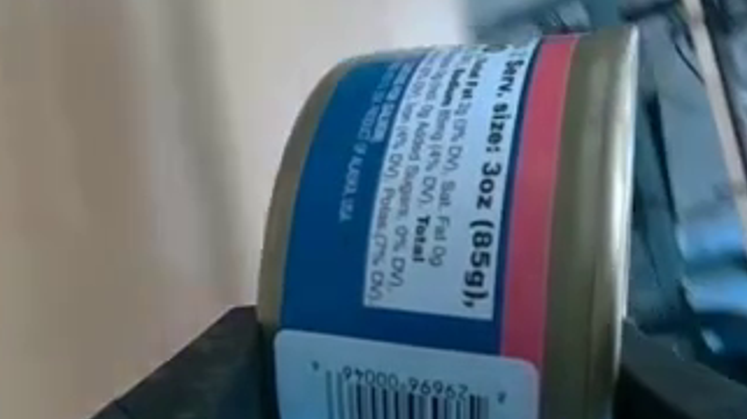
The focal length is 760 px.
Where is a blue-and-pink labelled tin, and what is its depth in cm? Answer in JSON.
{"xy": [443, 296], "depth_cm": 8.5}
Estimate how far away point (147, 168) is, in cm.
39.5
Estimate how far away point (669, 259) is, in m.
2.790
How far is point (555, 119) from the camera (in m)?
0.085
